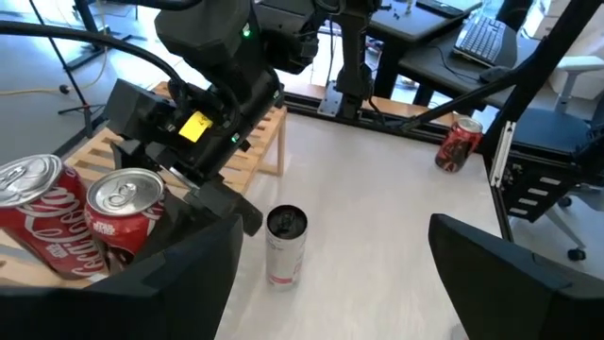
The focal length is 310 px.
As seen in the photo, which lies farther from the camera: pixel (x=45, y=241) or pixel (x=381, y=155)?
pixel (x=381, y=155)
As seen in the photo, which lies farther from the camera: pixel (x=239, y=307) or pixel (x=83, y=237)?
pixel (x=239, y=307)
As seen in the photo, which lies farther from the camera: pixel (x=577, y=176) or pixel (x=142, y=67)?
pixel (x=142, y=67)
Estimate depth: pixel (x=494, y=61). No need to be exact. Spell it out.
ninety-eight centimetres
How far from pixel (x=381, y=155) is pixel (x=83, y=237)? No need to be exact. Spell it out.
sixty-two centimetres
